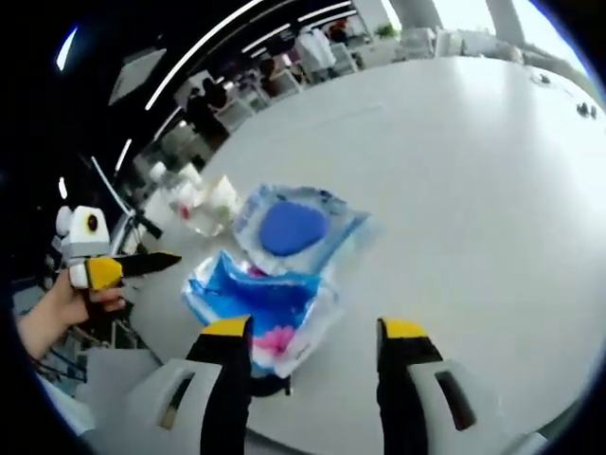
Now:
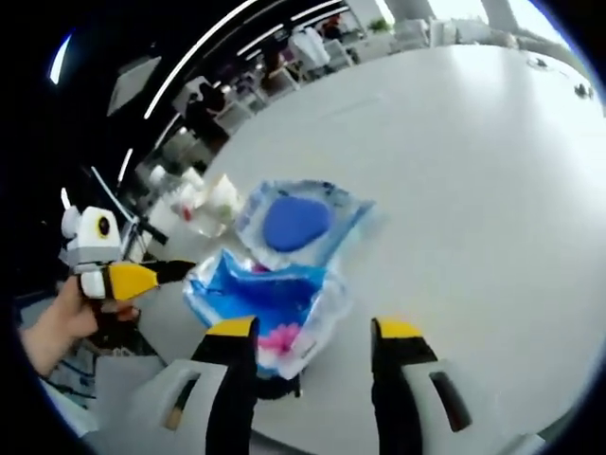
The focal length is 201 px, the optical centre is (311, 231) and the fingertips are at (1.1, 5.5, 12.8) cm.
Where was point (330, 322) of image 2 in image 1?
[322, 327]
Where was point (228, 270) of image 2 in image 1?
[227, 272]
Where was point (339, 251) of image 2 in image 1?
[333, 260]
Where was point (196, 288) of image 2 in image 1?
[194, 288]
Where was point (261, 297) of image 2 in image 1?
[259, 299]
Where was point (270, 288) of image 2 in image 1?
[268, 292]
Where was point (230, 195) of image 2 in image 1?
[229, 197]
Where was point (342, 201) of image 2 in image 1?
[338, 210]
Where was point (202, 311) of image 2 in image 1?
[200, 310]
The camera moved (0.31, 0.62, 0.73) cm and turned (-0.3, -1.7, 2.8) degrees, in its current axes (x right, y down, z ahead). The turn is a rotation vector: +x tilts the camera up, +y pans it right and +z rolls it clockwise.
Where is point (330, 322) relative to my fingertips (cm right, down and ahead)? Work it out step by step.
Same point in image 1: (322, 327)
Lens distortion: small
With the camera's turn undone = (322, 327) rotated by (0.3, 1.7, -2.8) degrees = (333, 325)
Parallax in x = 333 - 330 = 3 px, too small to triangulate
Depth by eye ≈ 11.6 cm
Right of the camera ≈ 1.1 cm
Down from the camera ≈ 5.7 cm
Offset = (right, down, depth) - fingertips = (1.1, 5.7, 11.6) - (1.1, 5.5, 12.8) = (0.0, 0.2, -1.2) cm
Would the fingertips close on that exact spot? yes
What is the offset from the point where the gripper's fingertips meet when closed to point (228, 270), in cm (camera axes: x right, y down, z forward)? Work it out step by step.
Same point in image 1: (227, 272)
Lens distortion: small
With the camera's turn undone = (227, 272) rotated by (0.3, 1.7, -2.8) degrees = (236, 274)
Parallax in x = 236 - 228 = 8 px, too small to triangulate
Depth by eye ≈ 17.1 cm
Right of the camera ≈ -7.6 cm
Down from the camera ≈ 3.6 cm
Offset = (right, down, depth) - fingertips = (-7.6, 3.6, 17.1) - (1.1, 5.5, 12.8) = (-8.7, -1.9, 4.3) cm
Would the fingertips close on that exact spot? no
